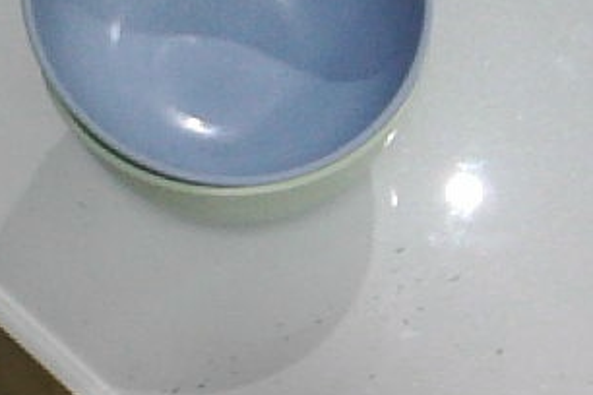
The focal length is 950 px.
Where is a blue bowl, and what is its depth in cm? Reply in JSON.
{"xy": [225, 10], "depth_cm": 37.4}
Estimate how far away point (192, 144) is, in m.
0.361
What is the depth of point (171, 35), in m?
0.373
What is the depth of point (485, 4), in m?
0.413
